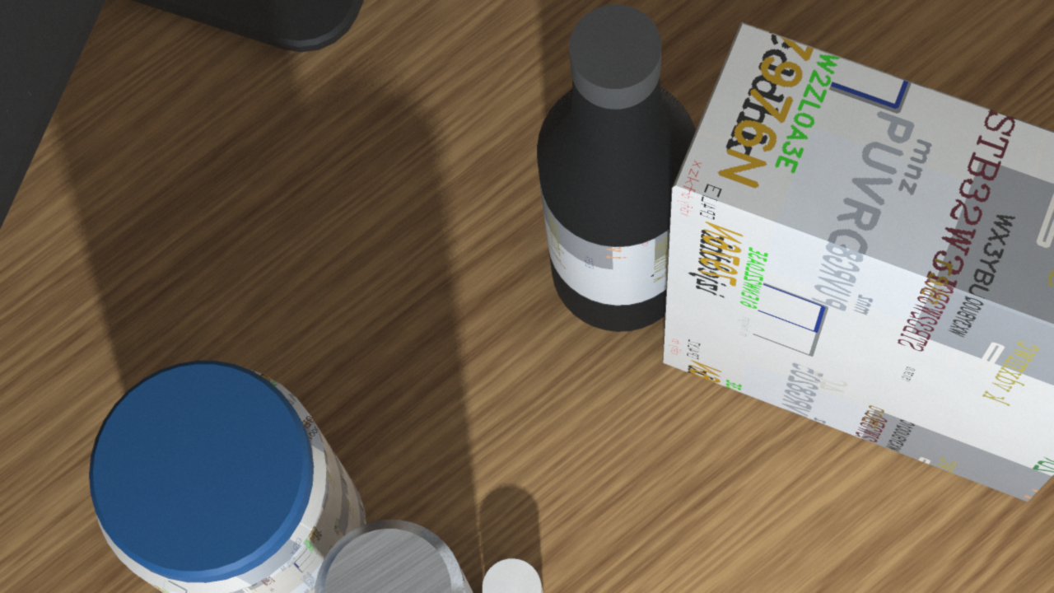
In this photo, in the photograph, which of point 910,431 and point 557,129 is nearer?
point 557,129

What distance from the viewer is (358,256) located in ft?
2.90

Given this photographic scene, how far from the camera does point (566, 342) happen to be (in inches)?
34.12

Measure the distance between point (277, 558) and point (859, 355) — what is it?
224mm

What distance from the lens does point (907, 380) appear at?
74.6 cm

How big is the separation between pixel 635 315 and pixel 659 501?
0.08 metres

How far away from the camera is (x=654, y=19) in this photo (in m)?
0.91

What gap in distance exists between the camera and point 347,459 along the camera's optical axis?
85.6 cm

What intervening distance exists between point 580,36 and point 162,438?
20.8 cm

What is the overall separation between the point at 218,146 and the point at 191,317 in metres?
0.08

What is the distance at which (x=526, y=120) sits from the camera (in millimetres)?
898

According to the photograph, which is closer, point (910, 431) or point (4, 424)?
point (910, 431)

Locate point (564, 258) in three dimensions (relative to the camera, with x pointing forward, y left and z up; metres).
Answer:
(0.800, -0.015, 0.015)

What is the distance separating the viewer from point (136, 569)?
0.72 metres

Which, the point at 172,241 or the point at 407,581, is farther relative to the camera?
the point at 172,241

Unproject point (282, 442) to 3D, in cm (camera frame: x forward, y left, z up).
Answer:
(71.3, 8.7, -5.2)

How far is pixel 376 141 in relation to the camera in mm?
899
